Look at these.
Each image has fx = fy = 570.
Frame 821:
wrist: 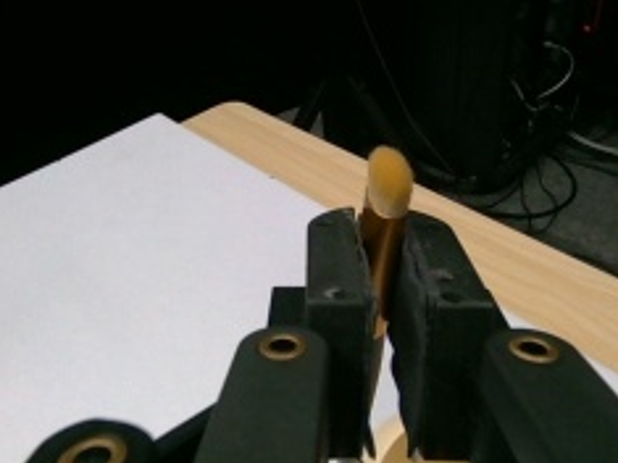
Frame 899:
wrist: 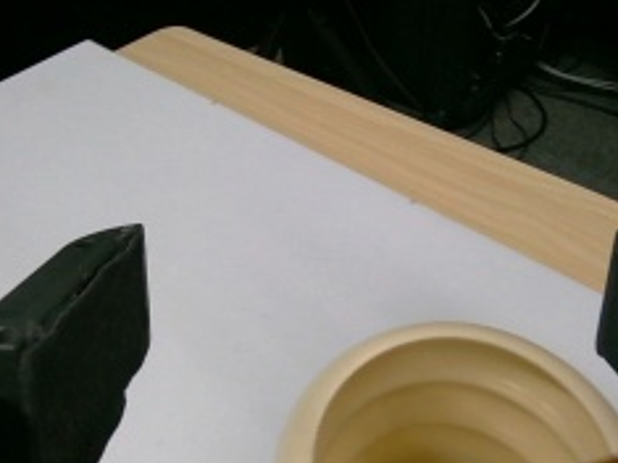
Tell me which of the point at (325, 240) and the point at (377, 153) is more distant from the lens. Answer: The point at (377, 153).
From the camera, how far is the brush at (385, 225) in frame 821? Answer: Around 9.3 cm.
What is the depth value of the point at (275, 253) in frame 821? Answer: Around 45.0 cm.
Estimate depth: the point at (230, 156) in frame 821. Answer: Around 56.5 cm.
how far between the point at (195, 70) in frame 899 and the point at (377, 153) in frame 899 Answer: Around 22.3 cm.
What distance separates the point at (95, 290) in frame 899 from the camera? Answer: Around 7.5 cm.
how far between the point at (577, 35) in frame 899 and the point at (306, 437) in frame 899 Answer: Around 179.7 cm.
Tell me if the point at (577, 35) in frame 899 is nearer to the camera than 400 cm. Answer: Yes.
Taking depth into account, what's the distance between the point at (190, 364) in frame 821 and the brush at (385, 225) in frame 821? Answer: Around 31.2 cm.
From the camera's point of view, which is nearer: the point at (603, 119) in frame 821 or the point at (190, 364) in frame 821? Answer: The point at (190, 364) in frame 821.
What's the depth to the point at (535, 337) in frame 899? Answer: Around 28.5 cm.
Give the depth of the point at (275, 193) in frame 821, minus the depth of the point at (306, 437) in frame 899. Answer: 34.9 cm.
